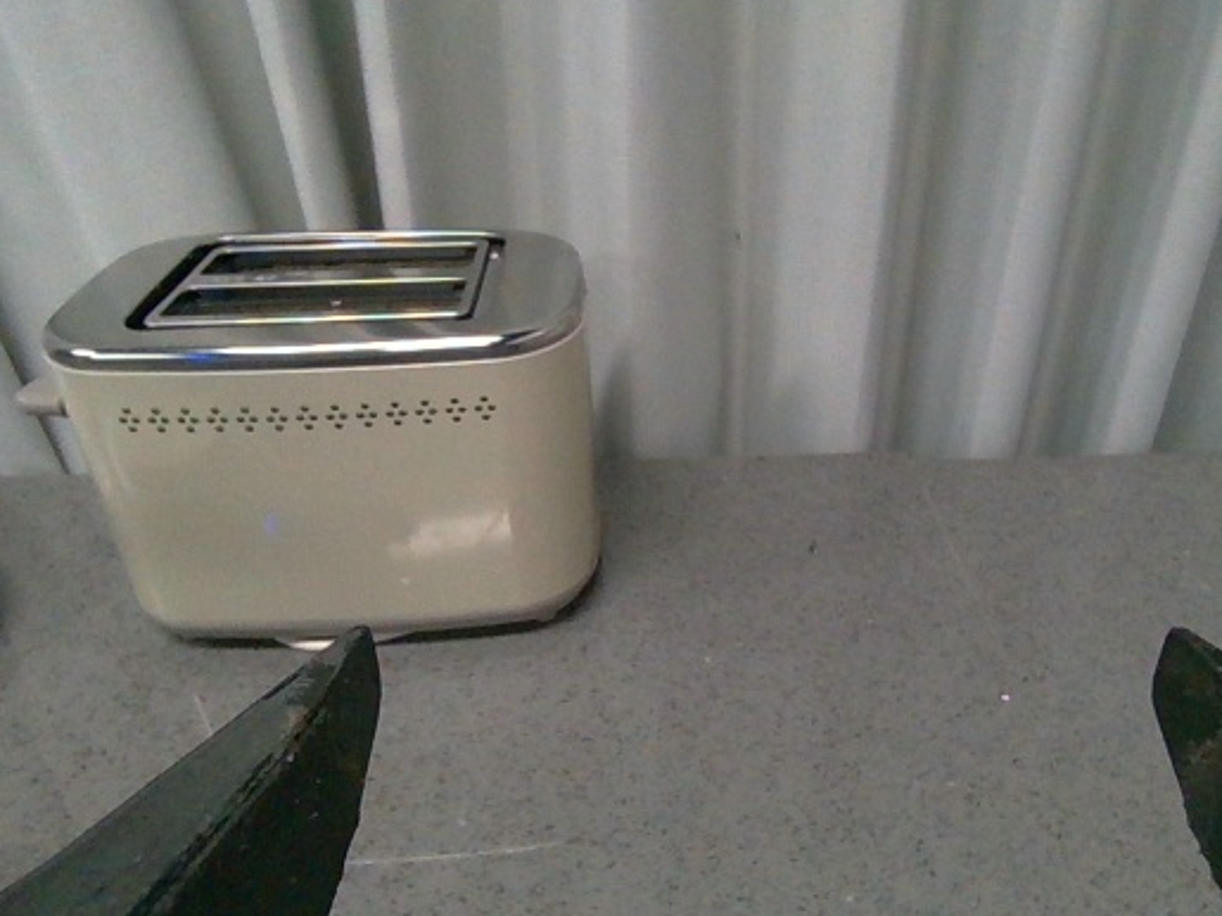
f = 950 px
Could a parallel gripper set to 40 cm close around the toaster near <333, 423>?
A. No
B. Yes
B.
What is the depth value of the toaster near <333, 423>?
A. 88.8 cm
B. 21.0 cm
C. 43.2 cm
C.
